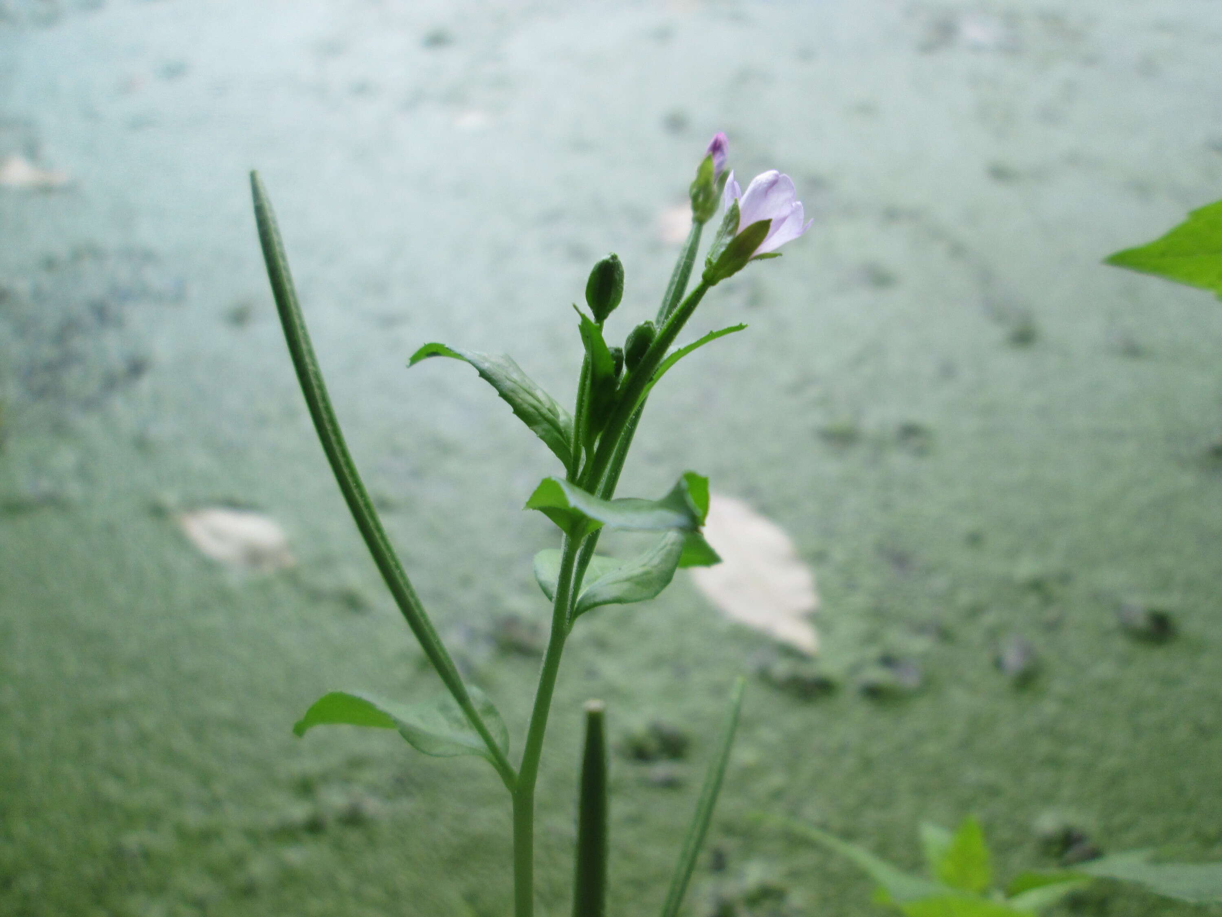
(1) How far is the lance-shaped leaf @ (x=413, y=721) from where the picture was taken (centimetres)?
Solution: Depth: 13.4 cm.
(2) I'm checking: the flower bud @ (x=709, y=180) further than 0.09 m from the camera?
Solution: Yes.
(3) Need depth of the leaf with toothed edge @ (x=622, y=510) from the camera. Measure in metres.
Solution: Its depth is about 0.112 m.
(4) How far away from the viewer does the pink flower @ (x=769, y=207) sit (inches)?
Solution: 5.0 in, roughly.
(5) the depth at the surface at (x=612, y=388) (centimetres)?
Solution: It's roughly 12.5 cm from the lens.
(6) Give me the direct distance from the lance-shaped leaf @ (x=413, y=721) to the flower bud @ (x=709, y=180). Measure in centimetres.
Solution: 6.3 cm or so.
